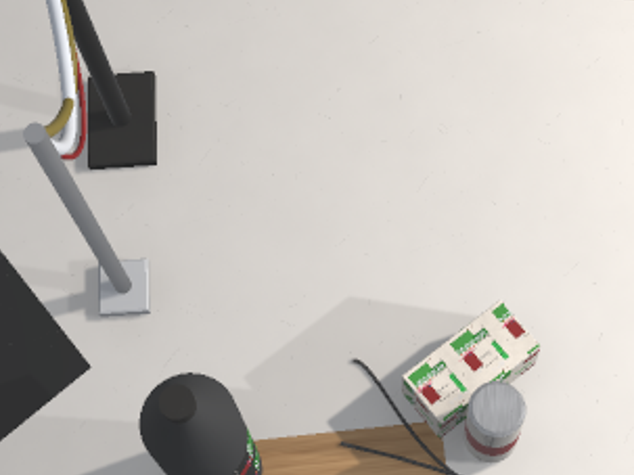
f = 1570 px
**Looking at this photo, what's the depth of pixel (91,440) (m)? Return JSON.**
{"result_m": 1.60}

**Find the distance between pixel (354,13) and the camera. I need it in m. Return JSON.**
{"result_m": 1.74}

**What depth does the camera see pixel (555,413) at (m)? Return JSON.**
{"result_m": 1.59}

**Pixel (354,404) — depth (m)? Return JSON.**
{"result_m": 1.60}

